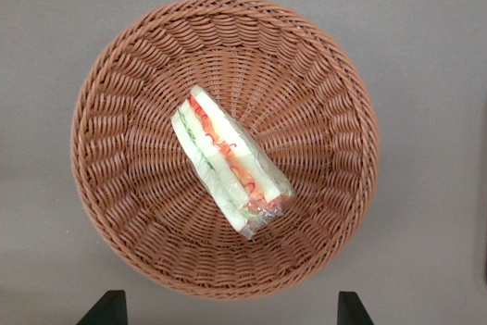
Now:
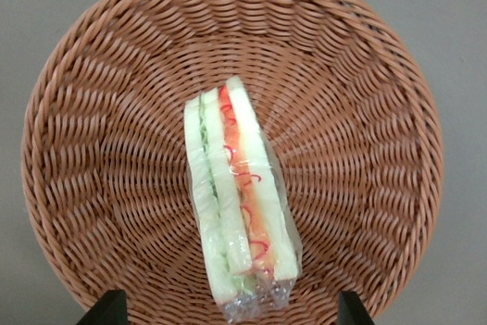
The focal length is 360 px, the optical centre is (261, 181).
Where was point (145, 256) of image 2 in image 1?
[192, 238]
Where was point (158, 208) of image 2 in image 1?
[185, 200]
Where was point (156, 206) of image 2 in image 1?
[183, 199]
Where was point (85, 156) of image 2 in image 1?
[121, 185]
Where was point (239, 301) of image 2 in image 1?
[250, 225]
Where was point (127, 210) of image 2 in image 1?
[165, 211]
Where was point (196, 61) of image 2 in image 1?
[166, 87]
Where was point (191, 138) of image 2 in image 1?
[183, 139]
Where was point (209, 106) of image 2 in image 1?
[186, 113]
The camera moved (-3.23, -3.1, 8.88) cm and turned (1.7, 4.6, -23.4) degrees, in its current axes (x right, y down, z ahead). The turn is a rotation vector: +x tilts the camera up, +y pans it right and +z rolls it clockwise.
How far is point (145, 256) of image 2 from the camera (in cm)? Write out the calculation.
Same point in image 1: (192, 238)
Lens distortion: small
Corrected for the turn = (192, 238) rotated by (-1.7, -4.6, 23.4) degrees = (142, 211)
Parallax in y = 211 − 256 = -45 px
Pixels from centre = 211 − 181 = 30 px
Depth = (focal length × move down − pixels from centre × move ahead) / parallax = (360 × (-3.1) − 30 × 8.88) / (-45) = (-1116 − 266.4) / (-45) = -1382.4 / (-45) = 30.7 cm
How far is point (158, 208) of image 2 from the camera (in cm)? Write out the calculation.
Same point in image 1: (185, 200)
Lens distortion: small
Corrected for the turn = (185, 200) rotated by (-1.7, -4.6, 23.4) degrees = (151, 173)
Parallax in y = 173 − 208 = -35 px
Pixels from centre = 173 − 181 = -8 px
Depth = (focal length × move down − pixels from centre × move ahead) / parallax = (360 × (-3.1) − (-8) × 8.88) / (-35) = (-1116 − (-71.04)) / (-35) = -1044.96 / (-35) = 29.9 cm
